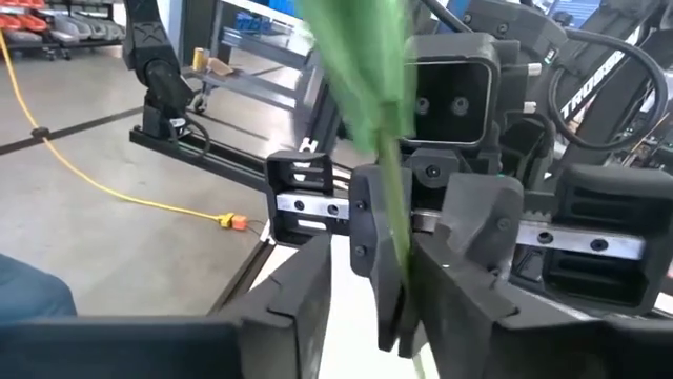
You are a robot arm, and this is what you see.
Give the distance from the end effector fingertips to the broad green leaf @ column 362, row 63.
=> Looks like 2.3 in.
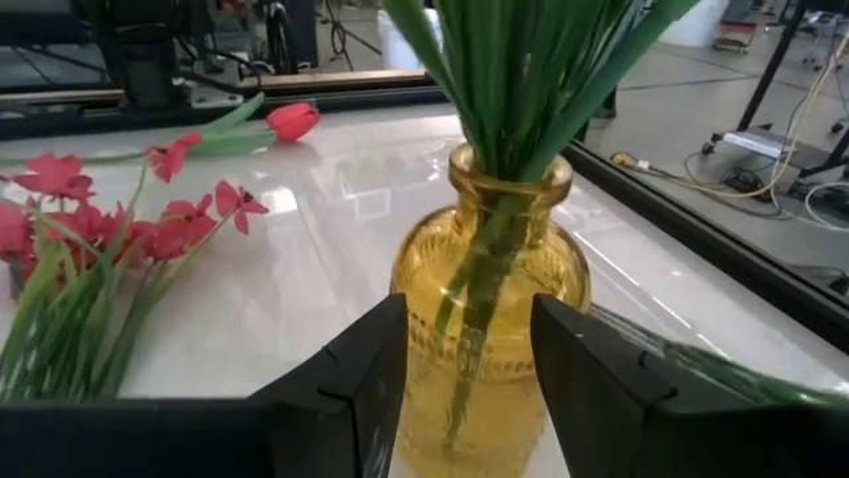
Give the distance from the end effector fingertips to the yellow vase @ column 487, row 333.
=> Looks like 0.5 in.
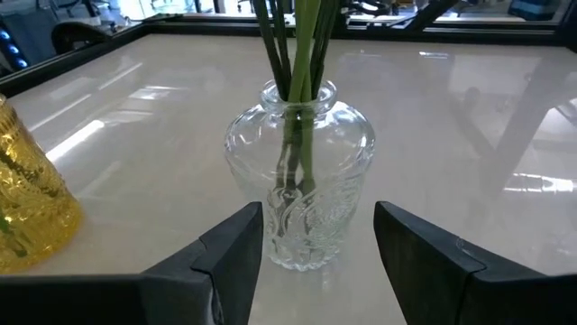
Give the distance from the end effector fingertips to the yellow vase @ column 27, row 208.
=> Looks like 6.7 in.
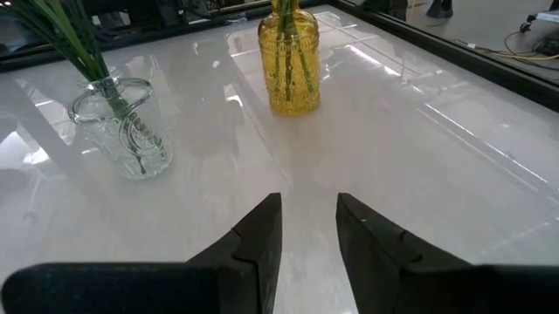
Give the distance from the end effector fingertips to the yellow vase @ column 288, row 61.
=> Looks like 8.6 in.
